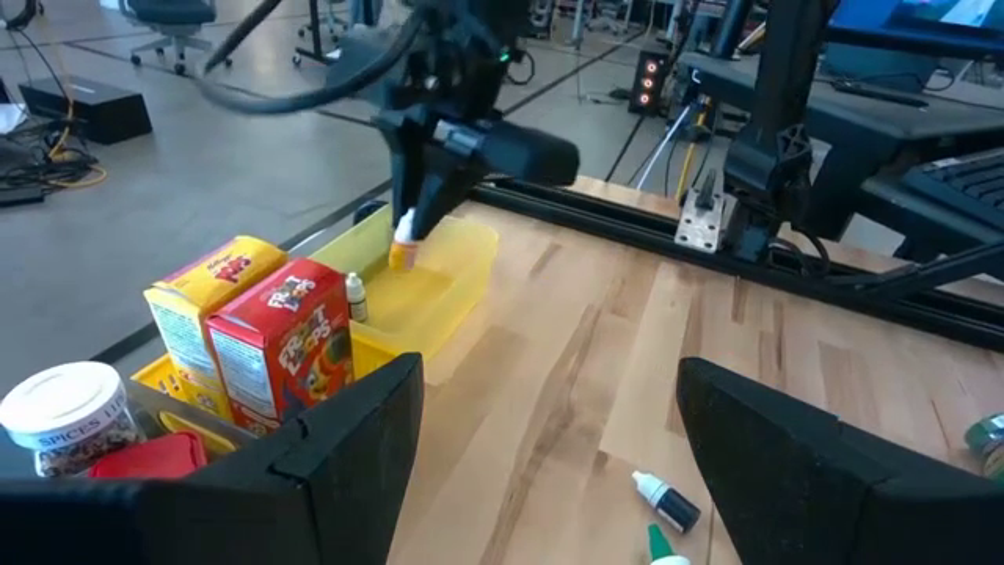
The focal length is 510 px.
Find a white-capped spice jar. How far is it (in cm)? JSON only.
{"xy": [65, 410], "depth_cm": 22.8}
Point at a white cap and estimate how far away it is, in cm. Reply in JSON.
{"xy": [650, 485], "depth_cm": 34.2}
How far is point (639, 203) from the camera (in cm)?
72.9
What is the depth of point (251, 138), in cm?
289.5
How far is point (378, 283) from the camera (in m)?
0.518
